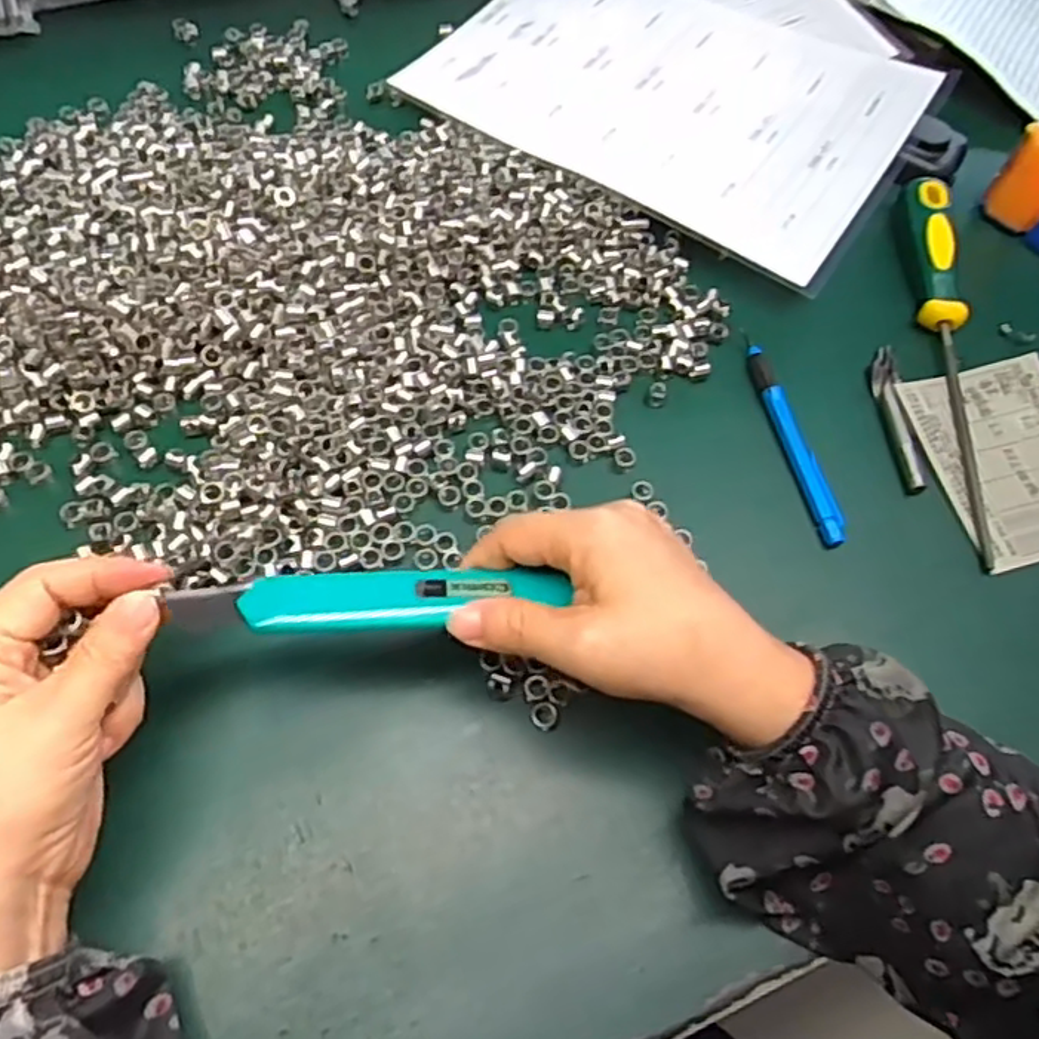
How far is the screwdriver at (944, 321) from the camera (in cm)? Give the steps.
Edge pixels: (921, 176), (984, 569)
Physical span parallel to the image plane ≈ 21.3 cm
Span in pixels = √((984 − 921)² + (569 − 176)²) = 398 px
Focal length ≈ 830 px
Depth = focal length × physical span ÷ span in pixels = 830 × 21.3 ÷ 398 = 44.4 cm
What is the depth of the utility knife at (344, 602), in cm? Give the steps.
Edge pixels: (166, 607), (574, 596)
Physical span parallel to the image plane ≈ 15.1 cm
Span in pixels = √((574 − 166)² + (607 − 596)²) = 408 px
Depth = focal length × physical span ÷ span in pixels = 830 × 15.1 ÷ 408 = 30.7 cm
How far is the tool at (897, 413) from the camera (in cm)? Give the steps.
Edge pixels: (875, 352), (916, 494)
Physical span parallel to the image plane ≈ 7.7 cm
Span in pixels = √((916 − 875)² + (494 − 352)²) = 148 px
Depth = focal length × physical span ÷ span in pixels = 830 × 7.7 ÷ 148 = 43.2 cm
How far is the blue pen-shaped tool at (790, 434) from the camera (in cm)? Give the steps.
Edge pixels: (751, 343), (839, 546)
Physical span parallel to the image plane ≈ 11.2 cm
Span in pixels = √((839 − 751)² + (546 − 343)²) = 221 px
Depth = focal length × physical span ÷ span in pixels = 830 × 11.2 ÷ 221 = 42.1 cm
